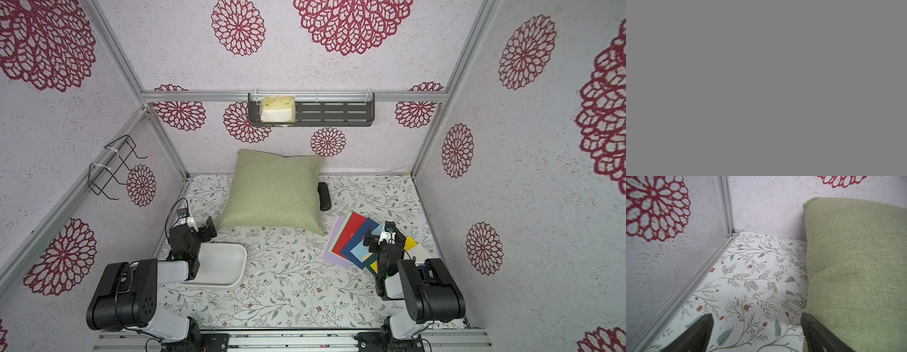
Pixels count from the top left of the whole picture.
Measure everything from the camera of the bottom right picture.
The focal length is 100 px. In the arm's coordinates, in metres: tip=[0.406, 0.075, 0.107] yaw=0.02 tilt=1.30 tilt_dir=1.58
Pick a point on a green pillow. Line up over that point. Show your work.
Green pillow: at (853, 267)
Going straight down, the gripper lands at: (757, 343)
Offset right in the picture: about 0.123 m
Offset up in the picture: about 0.055 m
Picture right, in the arm's axes = (cos(yaw), sin(yaw)) = (cos(0.02), sin(0.02)) = (1.000, 0.020)
Picture up, in the arm's axes = (-sin(yaw), cos(yaw)) = (-0.020, 1.000)
Move = offset right * picture right + offset up * picture up = 0.123 * (1.000, 0.020) + 0.055 * (-0.020, 1.000) = (0.122, 0.057) m
Goal = tip + move = (0.406, 0.075) + (0.122, 0.057) = (0.528, 0.132) m
Distance to move = sqrt(0.122^2 + 0.057^2) = 0.135 m
Already lined up (within 0.02 m)? 0.135 >= 0.02, so no
